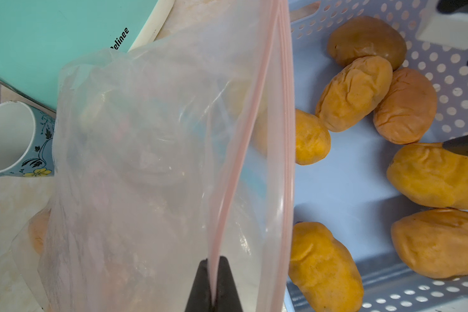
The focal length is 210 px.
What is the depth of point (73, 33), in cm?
24.5
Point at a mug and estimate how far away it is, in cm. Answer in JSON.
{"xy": [4, 135], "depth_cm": 25.5}
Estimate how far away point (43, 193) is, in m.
0.329
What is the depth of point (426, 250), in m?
0.197
